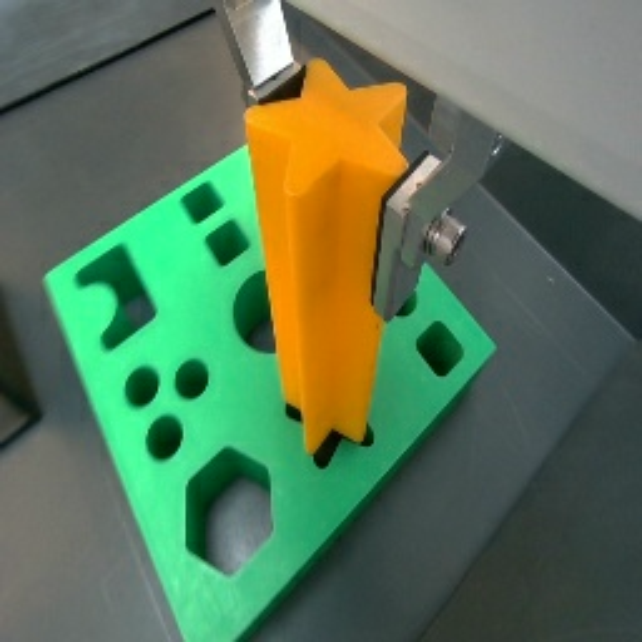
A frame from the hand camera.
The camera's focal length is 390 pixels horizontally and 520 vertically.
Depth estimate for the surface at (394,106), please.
12.7 centimeters
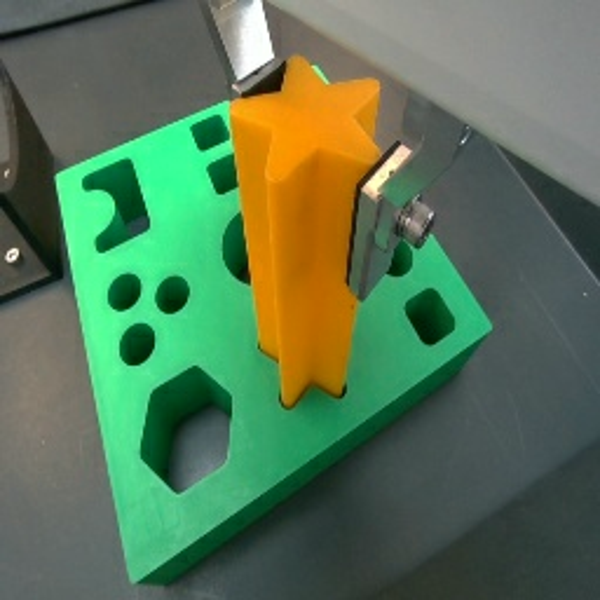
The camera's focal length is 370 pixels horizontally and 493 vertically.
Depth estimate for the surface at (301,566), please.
21.9 centimeters
